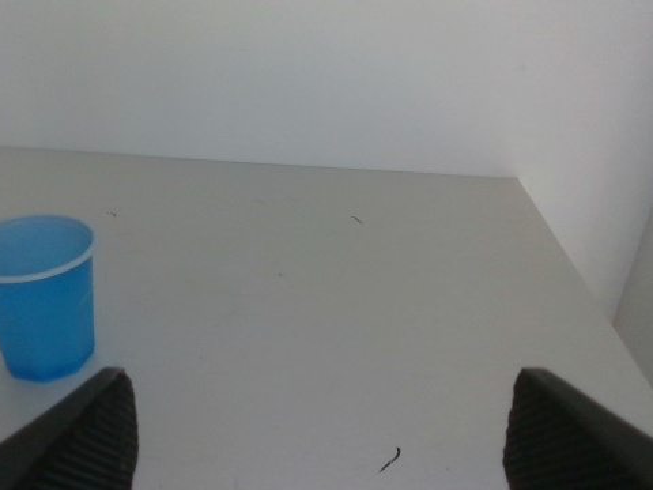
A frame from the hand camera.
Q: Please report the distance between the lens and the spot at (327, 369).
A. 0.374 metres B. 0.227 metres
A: A
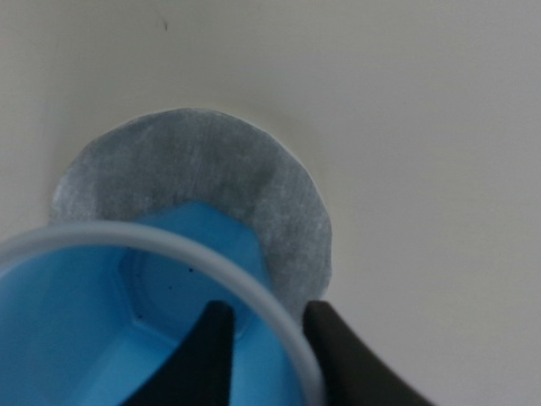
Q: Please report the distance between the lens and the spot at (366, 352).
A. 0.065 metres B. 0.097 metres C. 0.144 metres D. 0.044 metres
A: B
